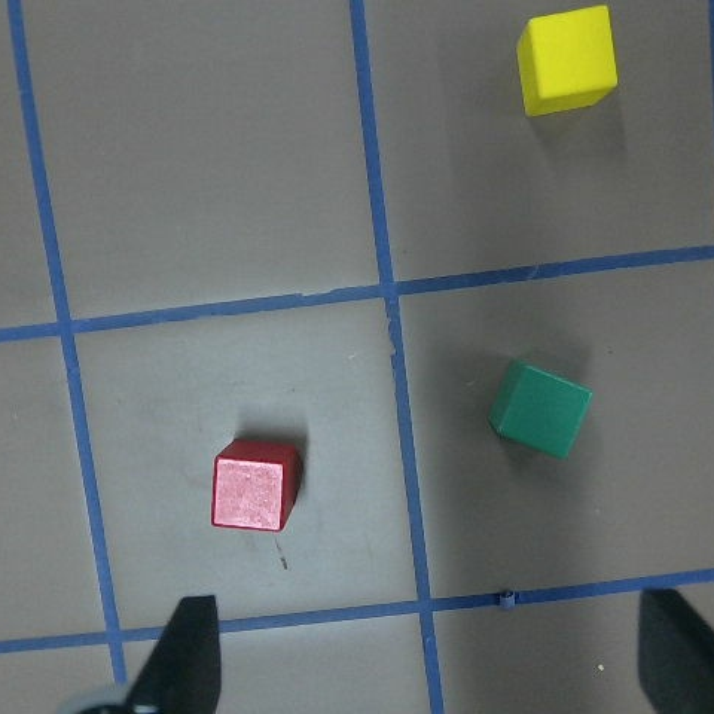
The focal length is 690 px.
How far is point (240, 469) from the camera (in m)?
0.46
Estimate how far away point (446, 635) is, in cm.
51.9
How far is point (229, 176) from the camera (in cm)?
48.7
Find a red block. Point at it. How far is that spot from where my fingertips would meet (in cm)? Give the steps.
Where the fingertips would meet: at (423, 607), depth ≈ 16.0 cm
Red block: at (255, 472), depth ≈ 46.0 cm
Ahead = object depth - fingertip depth = 46.0 - 16.0 = 30.0 cm
Right of the fingertips ≈ -8.9 cm
Down from the fingertips ≈ 1.8 cm
Straight-line distance = √(ahead² + right² + down²) = √(30.0² + (-8.9)² + 1.8²) = 31.3 cm
